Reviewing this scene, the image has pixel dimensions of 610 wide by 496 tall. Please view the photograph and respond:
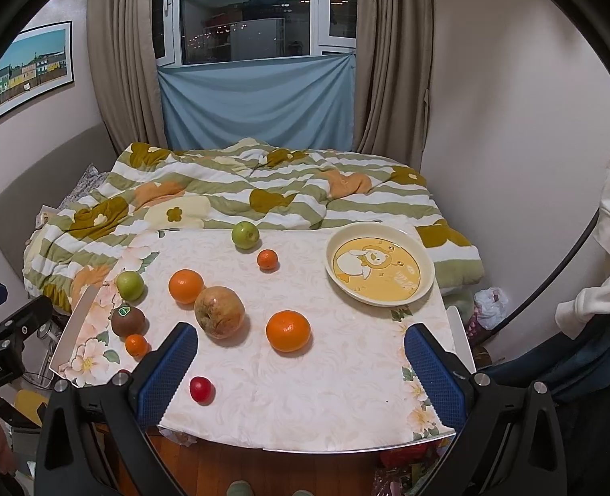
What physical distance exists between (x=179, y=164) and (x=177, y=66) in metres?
0.914

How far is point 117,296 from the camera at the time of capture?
1.204 feet

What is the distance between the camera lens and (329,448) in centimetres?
21.5

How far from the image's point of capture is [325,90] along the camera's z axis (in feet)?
4.420

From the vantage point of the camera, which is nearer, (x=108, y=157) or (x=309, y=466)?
(x=309, y=466)

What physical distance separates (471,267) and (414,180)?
0.655 metres

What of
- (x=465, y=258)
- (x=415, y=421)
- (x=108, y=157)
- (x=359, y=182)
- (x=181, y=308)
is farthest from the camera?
(x=108, y=157)

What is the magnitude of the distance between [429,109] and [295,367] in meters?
1.483

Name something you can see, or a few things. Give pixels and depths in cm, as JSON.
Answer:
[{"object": "orange", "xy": [288, 331], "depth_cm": 30.0}, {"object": "cream plate", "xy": [380, 263], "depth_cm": 43.9}]

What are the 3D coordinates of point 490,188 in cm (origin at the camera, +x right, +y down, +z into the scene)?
(72.7, -24.2, 74.5)

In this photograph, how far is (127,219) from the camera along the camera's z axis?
86.8 cm

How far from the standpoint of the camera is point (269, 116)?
1458 mm

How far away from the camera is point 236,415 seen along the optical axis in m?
0.243

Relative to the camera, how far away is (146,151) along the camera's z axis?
1.016 m

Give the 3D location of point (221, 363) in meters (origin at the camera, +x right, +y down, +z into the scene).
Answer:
(-0.114, 0.157, 0.298)

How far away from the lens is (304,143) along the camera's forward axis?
5.210 feet

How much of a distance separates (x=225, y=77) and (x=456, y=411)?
5.756 feet
